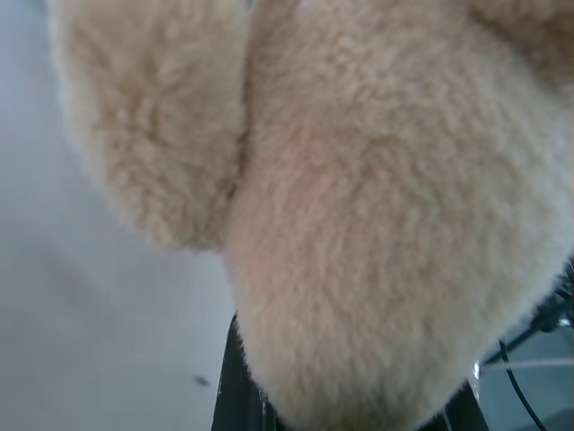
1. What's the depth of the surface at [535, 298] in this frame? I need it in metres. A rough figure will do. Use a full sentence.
In camera coordinates, the surface at [535, 298] has a depth of 0.06 metres.
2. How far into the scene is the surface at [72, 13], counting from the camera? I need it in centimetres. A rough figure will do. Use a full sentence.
In this image, the depth of the surface at [72, 13] is roughly 5 centimetres.
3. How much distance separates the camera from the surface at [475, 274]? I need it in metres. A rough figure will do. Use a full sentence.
Looking through the camera, the surface at [475, 274] is about 0.05 metres away.
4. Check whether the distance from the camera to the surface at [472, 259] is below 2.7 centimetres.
No.
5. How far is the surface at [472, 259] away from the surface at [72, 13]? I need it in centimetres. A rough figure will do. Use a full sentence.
The actual distance between the surface at [472, 259] and the surface at [72, 13] is close to 7 centimetres.
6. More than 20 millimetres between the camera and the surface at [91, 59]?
Yes.
